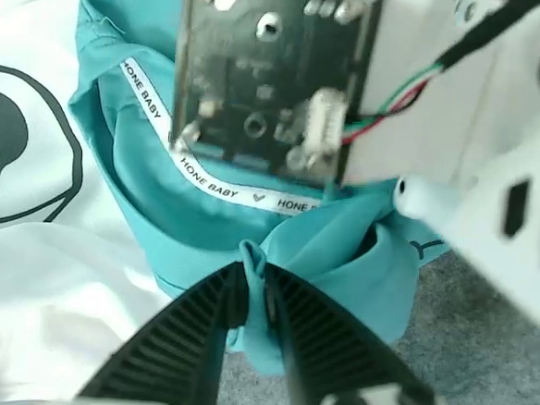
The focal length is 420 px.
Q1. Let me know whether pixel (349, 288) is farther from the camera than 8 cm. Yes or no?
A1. Yes.

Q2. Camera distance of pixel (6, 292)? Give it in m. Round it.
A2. Approx. 0.15 m.

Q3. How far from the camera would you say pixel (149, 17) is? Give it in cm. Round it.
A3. Approx. 17 cm.

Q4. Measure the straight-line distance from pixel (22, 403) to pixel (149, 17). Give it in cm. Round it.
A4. Approx. 18 cm.

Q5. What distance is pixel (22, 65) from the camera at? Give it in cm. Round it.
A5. Approx. 19 cm.

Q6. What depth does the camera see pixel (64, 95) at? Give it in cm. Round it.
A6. Approx. 19 cm.

